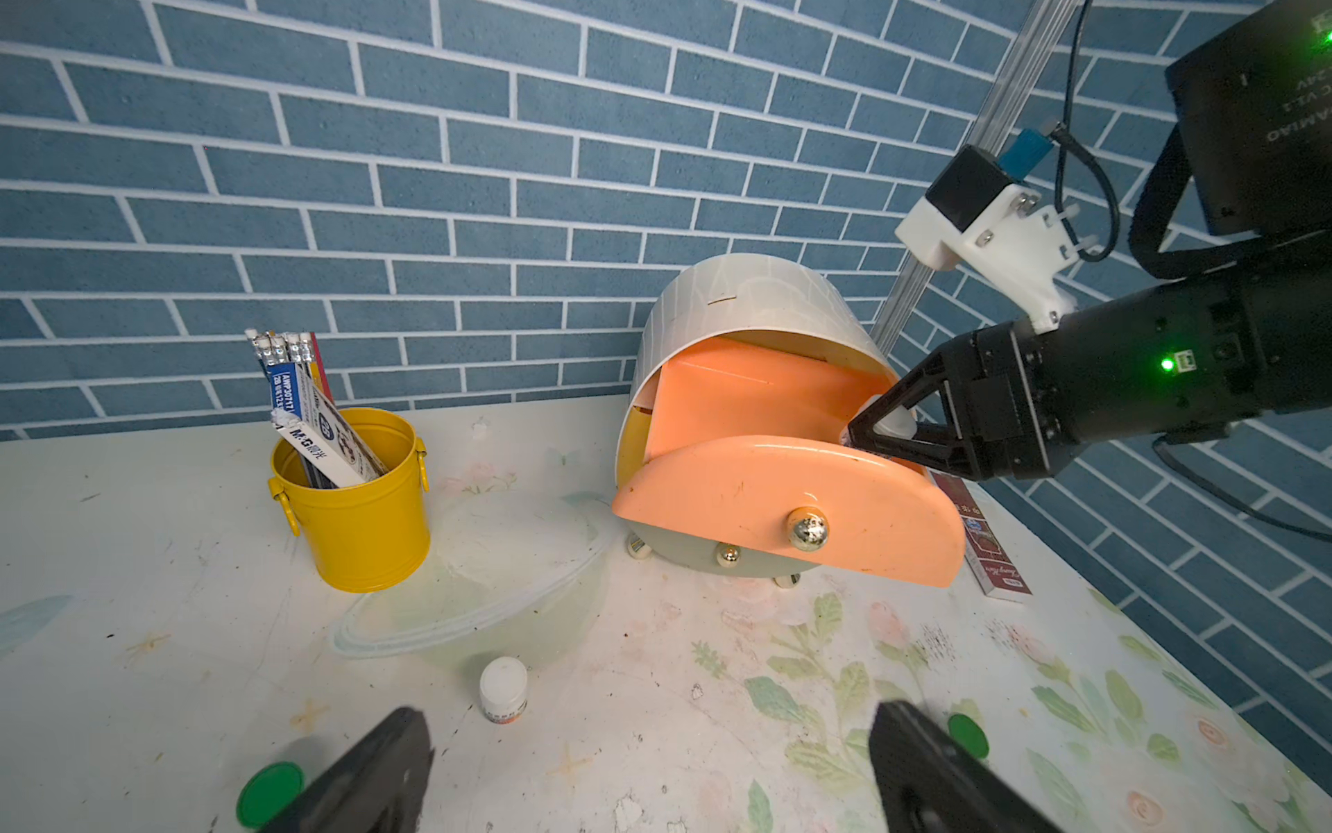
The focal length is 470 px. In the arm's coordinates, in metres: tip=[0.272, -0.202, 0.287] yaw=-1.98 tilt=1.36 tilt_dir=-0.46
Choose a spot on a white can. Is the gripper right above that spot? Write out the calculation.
White can: pixel (504, 690)
Going straight down, the gripper lands: below the image
Gap right in the image ≈ -0.054 m
Gap up in the image ≈ 0.116 m
Image right, in the arm's axes = (cos(yaw), sin(yaw)) = (cos(-1.98), sin(-1.98)) = (-0.398, -0.917)
Image up, in the arm's axes = (-sin(yaw), cos(yaw)) = (0.917, -0.398)
Move = gap right × image right + gap up × image up = -0.054 × (-0.398, -0.917) + 0.116 × (0.917, -0.398) = (0.128, 0.003) m
New position = tip + move = (0.272, -0.202) + (0.128, 0.003) = (0.400, -0.199) m
Length of the move = √(0.128² + 0.003²) = 0.128 m
Lined up (within 0.02 m)? 0.128 ≥ 0.02, so no
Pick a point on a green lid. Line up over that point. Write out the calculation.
Green lid: pixel (271, 793)
Going straight down, the gripper lands: below the image
Gap right in the image ≈ -0.169 m
Gap up in the image ≈ 0.049 m
Image right, in the arm's axes = (cos(yaw), sin(yaw)) = (cos(-1.98), sin(-1.98)) = (-0.398, -0.917)
Image up, in the arm's axes = (-sin(yaw), cos(yaw)) = (0.917, -0.398)
Move = gap right × image right + gap up × image up = -0.169 × (-0.398, -0.917) + 0.049 × (0.917, -0.398) = (0.112, 0.135) m
New position = tip + move = (0.272, -0.202) + (0.112, 0.135) = (0.384, -0.067) m
Length of the move = √(0.112² + 0.135²) = 0.175 m
Lined up to begin with (within 0.02 m)? 0.175 ≥ 0.02, so no
